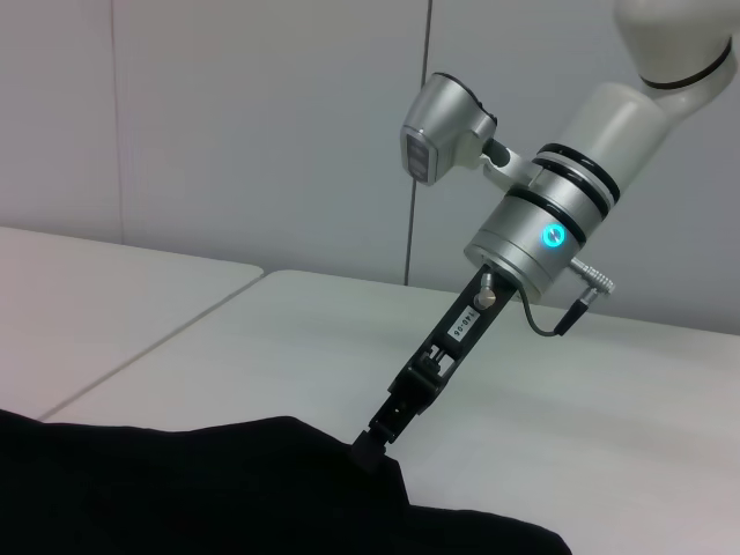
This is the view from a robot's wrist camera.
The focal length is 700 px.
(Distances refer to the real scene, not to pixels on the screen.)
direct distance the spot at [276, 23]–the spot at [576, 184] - 47.3 cm
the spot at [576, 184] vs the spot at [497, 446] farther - the spot at [497, 446]
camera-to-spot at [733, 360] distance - 64.8 cm
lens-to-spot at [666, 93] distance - 44.0 cm
